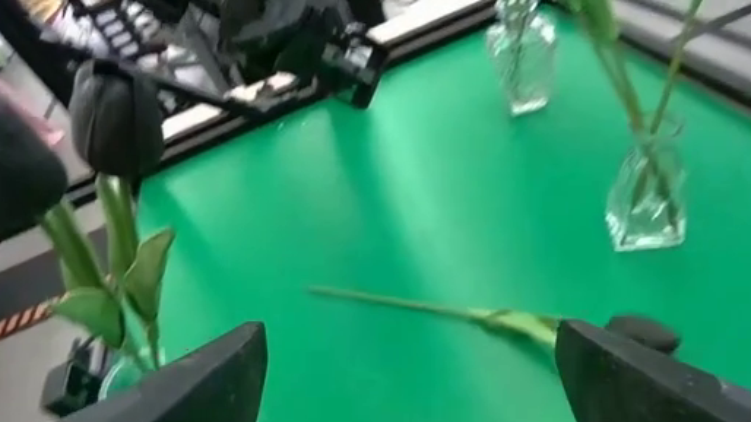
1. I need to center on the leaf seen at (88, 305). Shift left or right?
left
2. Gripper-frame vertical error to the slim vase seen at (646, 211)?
0.047 m down
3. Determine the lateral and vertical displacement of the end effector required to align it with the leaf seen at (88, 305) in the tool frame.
0.121 m left, 0.024 m down
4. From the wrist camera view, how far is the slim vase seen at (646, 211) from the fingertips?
roughly 0.380 m
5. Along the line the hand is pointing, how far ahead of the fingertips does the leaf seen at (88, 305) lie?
roughly 0.069 m
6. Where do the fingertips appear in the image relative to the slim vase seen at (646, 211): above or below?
below
